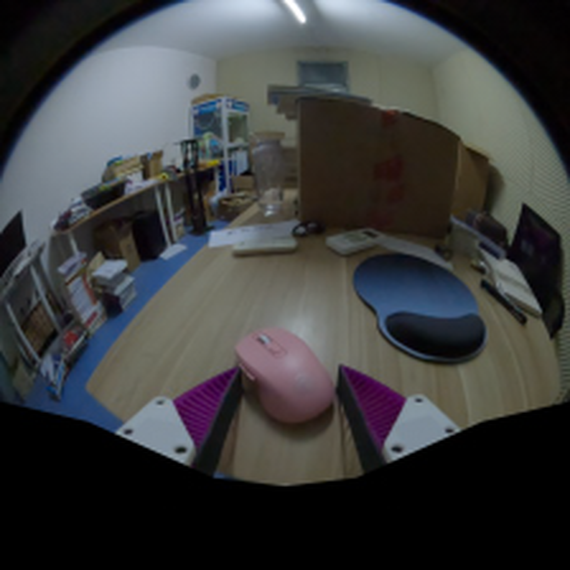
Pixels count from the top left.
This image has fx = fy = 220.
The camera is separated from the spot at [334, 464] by 129 mm.
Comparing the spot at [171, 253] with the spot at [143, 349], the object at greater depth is the spot at [171, 253].
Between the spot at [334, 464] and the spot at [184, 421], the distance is 127 mm.
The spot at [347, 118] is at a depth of 362 mm.
